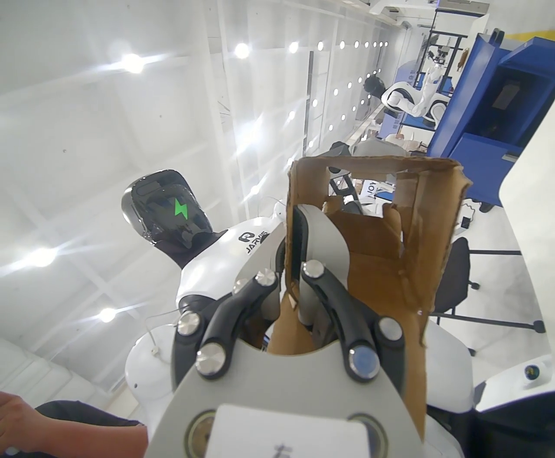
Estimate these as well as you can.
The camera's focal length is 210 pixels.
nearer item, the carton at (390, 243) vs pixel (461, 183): Pixel (461, 183)
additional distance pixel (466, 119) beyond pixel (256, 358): 33.3 inches
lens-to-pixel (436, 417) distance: 14.3 inches
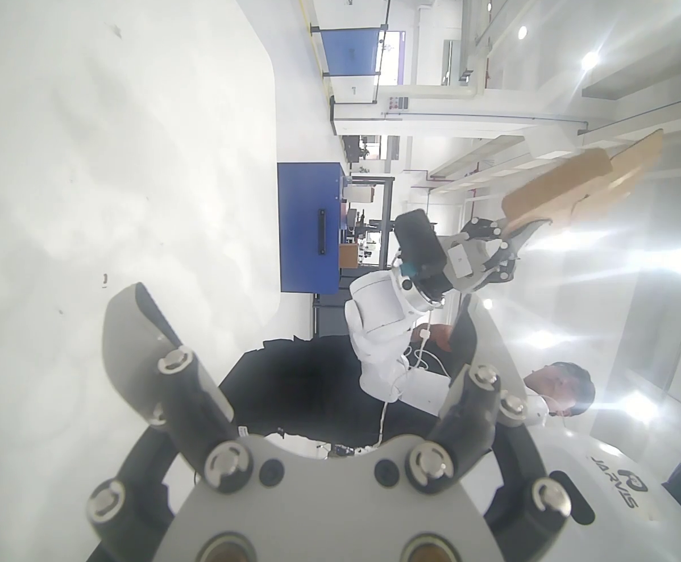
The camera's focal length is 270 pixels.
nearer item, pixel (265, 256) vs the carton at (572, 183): The carton at (572, 183)
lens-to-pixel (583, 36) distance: 167.9 inches
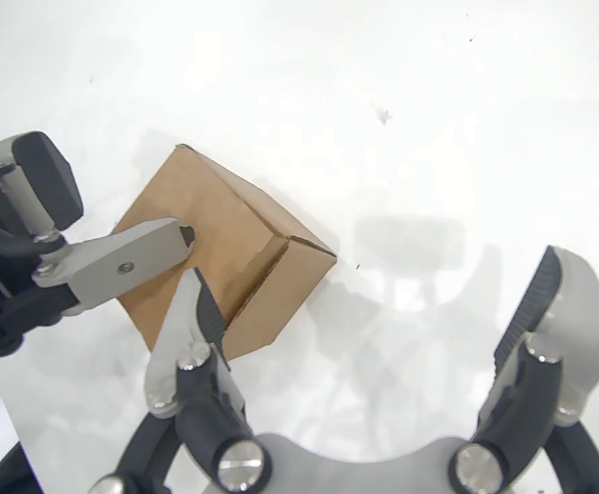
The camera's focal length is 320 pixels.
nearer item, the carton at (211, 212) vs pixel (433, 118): The carton at (211, 212)
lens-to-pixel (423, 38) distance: 8.3 inches
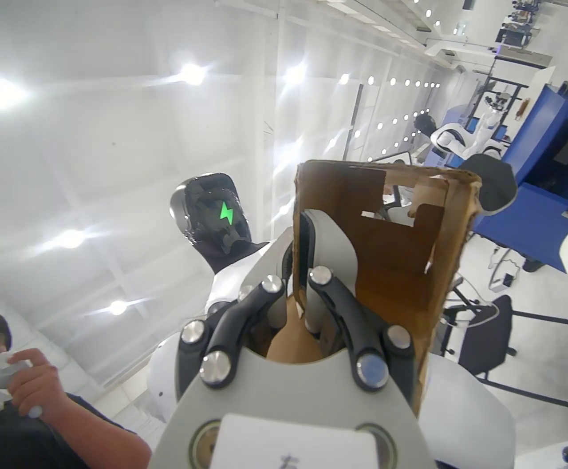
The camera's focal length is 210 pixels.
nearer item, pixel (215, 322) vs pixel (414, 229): Pixel (215, 322)
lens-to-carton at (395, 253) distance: 6.2 inches
